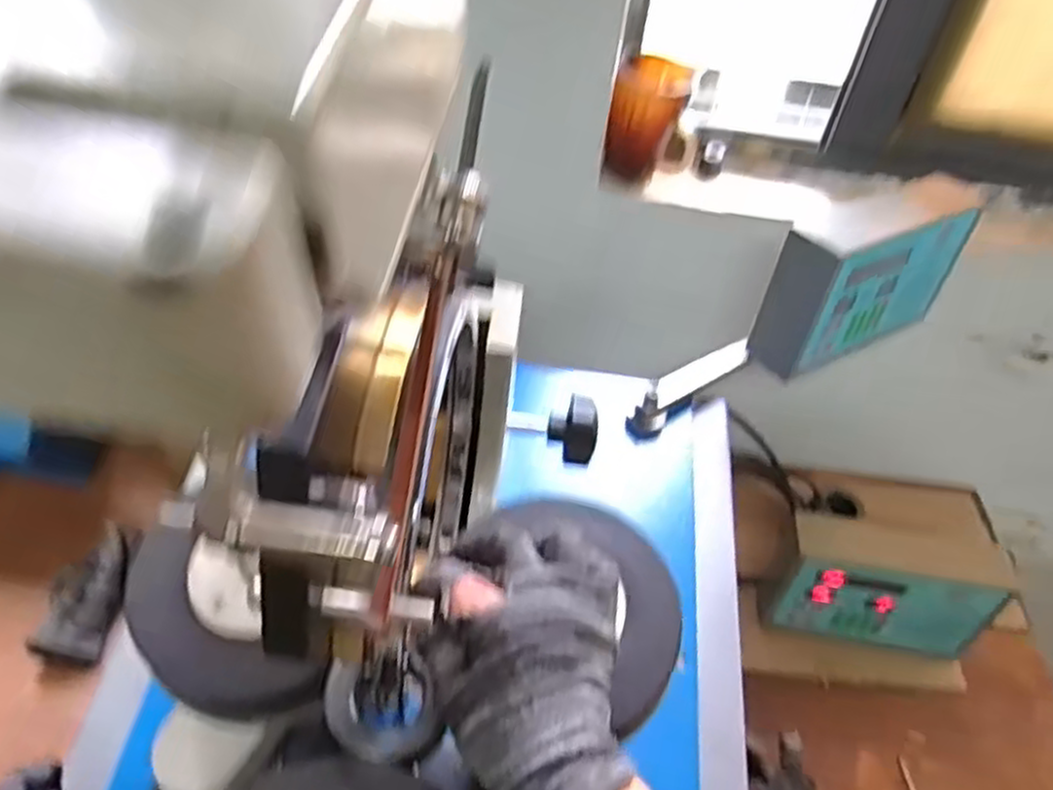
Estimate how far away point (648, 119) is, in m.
0.778
